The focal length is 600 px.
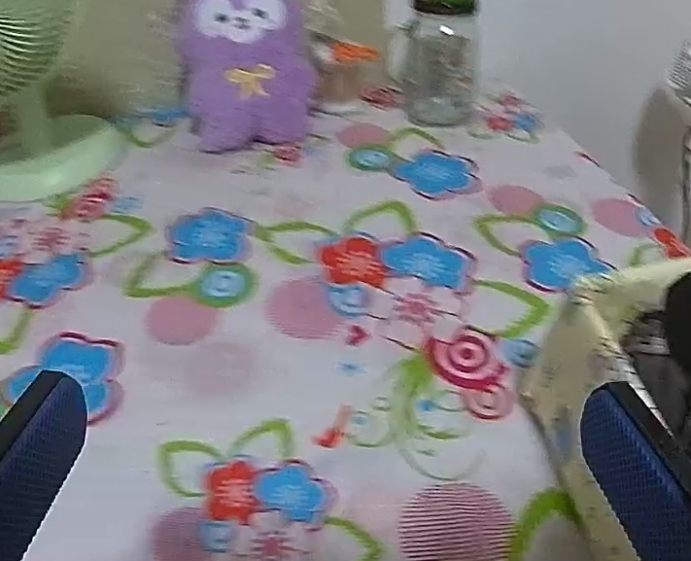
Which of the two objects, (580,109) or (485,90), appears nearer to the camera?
(485,90)

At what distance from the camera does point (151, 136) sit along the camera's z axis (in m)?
0.638

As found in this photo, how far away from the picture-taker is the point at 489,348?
38.1 centimetres

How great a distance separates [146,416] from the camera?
340mm

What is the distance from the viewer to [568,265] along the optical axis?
17.45 inches

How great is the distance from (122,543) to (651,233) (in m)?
0.463

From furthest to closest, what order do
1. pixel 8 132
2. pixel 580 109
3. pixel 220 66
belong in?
pixel 580 109, pixel 8 132, pixel 220 66

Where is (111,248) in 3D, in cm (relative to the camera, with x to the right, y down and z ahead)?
(-19.5, -2.3, 47.2)

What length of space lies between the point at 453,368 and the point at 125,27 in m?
0.541

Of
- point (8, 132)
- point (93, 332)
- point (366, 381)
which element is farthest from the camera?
point (8, 132)

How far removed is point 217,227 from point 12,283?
18.0 cm

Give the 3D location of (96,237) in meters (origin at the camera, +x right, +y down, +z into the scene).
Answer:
(-0.213, -0.033, 0.483)

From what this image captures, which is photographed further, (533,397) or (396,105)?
(396,105)

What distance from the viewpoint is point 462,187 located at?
53.8 cm

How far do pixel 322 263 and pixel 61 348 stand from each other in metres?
0.202

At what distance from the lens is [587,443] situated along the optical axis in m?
0.111

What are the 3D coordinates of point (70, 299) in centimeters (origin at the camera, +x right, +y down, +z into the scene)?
(-20.8, 1.9, 42.1)

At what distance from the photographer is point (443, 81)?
606mm

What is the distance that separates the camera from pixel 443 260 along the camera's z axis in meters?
0.455

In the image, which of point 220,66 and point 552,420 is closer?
point 552,420

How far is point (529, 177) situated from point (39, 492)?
53.2cm

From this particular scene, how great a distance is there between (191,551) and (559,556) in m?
0.182

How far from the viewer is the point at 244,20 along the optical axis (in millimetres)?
566
